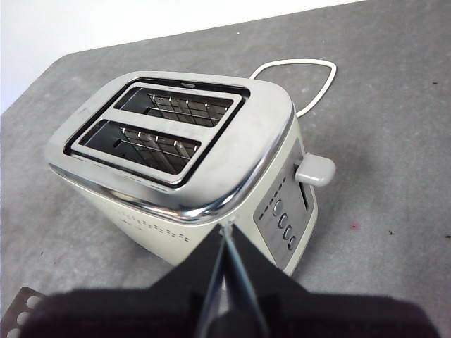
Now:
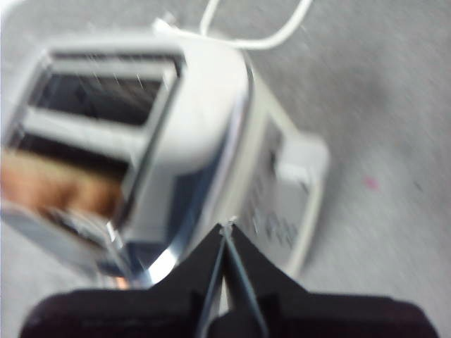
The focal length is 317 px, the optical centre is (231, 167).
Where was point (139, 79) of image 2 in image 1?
[209, 101]
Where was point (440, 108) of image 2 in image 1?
[411, 181]
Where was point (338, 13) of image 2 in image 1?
[341, 108]
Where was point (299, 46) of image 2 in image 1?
[310, 124]
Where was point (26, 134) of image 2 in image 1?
[107, 124]
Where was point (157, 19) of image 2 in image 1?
hidden
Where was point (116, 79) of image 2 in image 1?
[189, 101]
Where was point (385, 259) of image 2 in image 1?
[360, 285]
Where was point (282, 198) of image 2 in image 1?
[293, 205]
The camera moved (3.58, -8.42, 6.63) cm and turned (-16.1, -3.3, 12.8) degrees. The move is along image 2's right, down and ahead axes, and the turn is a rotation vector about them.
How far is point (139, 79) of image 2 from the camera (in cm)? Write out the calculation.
In image 1: (209, 101)
Lens distortion: small
With the camera's turn undone = (209, 101) rotated by (16.1, 3.3, -12.8) degrees = (200, 6)
Parallax in y = 6 - 79 = -73 px
Pixels from centre = 6 - 167 = -161 px
Depth = (focal length × move down - pixels from centre × move ahead) / parallax = (317 × (-8.42) - (-161) × 6.63) / (-73) = (-2669.14 - (-1067.43)) / (-73) = -1601.71 / (-73) = 21.9 cm
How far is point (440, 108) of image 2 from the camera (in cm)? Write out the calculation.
In image 1: (411, 181)
Lens distortion: small
With the camera's turn undone = (411, 181) rotated by (16.1, 3.3, -12.8) degrees = (433, 43)
Parallax in y = 43 - 108 = -65 px
Pixels from centre = 43 - 167 = -124 px
Depth = (focal length × move down - pixels from centre × move ahead) / parallax = (317 × (-8.42) - (-124) × 6.63) / (-65) = (-2669.14 - (-822.12)) / (-65) = -1847.02 / (-65) = 28.4 cm
